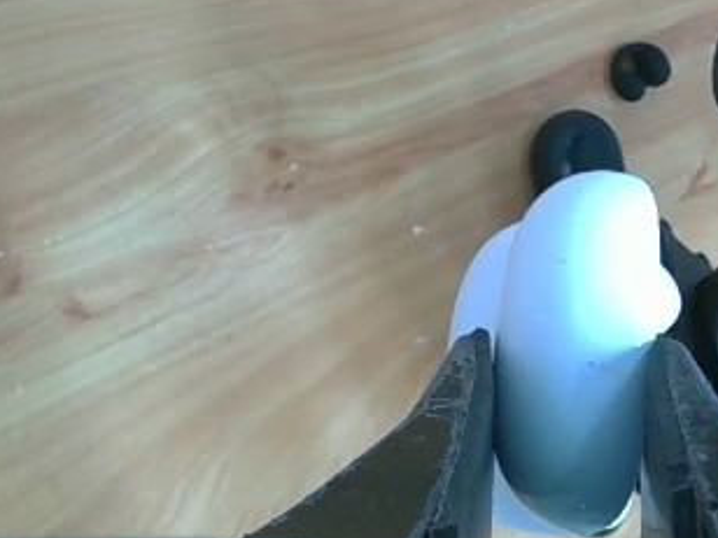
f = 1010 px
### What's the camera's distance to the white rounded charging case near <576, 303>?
13.2 centimeters.

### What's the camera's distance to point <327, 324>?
35.8 centimeters.

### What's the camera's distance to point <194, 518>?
34.1 centimeters.

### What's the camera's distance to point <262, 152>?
34.6 centimeters.

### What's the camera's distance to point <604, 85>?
40.7 centimeters.

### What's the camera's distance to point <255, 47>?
34.4 centimeters.

